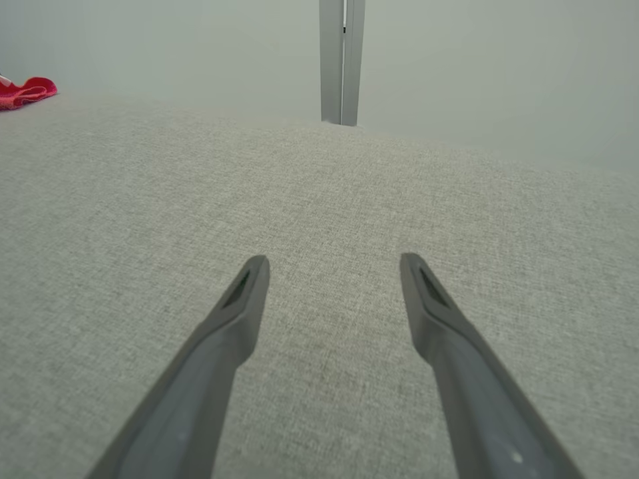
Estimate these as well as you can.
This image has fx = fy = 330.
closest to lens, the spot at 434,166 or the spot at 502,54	The spot at 434,166.
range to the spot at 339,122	0.63 m.
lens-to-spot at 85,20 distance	0.70 m.
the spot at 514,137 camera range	0.52 m.
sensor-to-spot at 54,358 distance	0.12 m.
